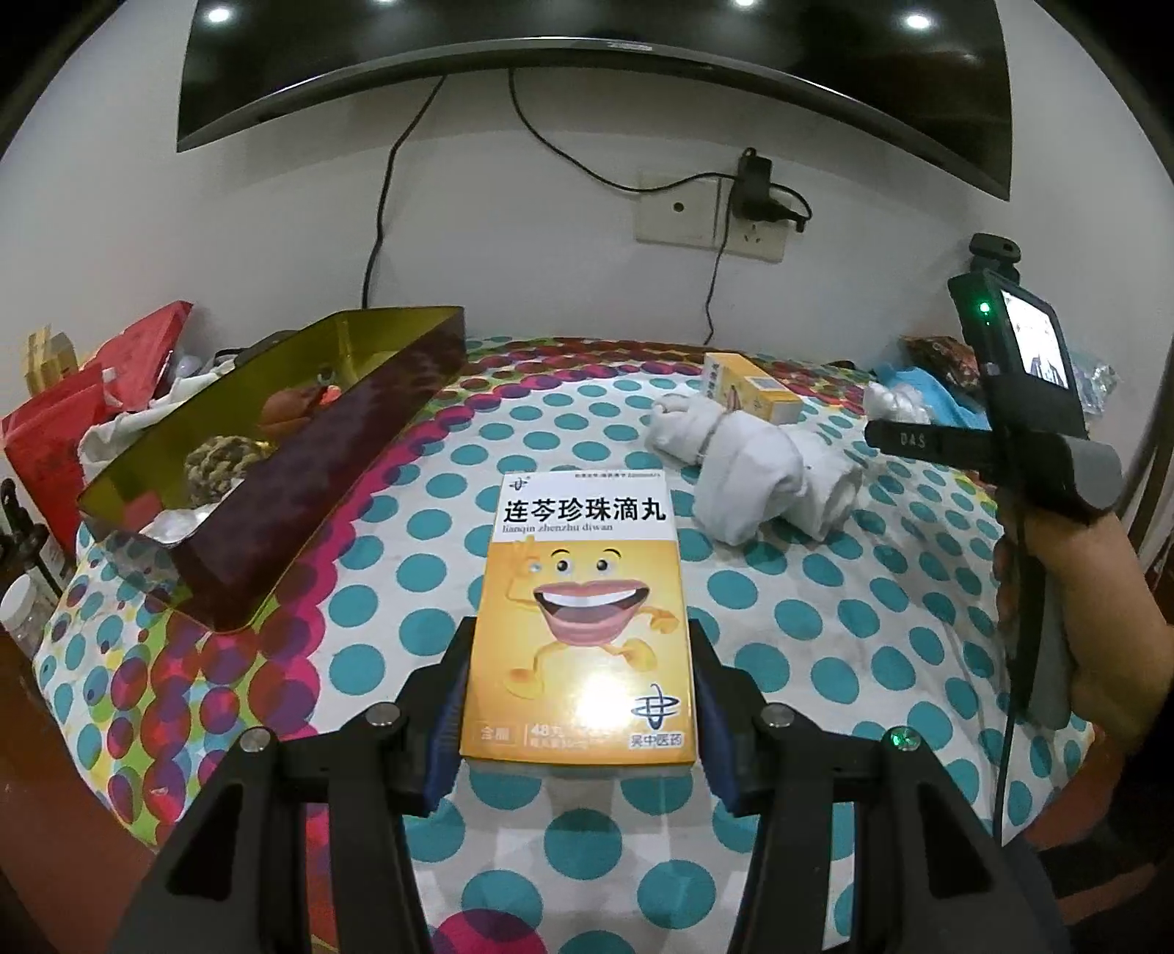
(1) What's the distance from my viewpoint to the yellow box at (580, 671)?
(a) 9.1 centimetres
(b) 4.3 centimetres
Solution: (a) 9.1 centimetres
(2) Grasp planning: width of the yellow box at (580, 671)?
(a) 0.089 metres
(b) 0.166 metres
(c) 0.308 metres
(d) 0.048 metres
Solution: (d) 0.048 metres
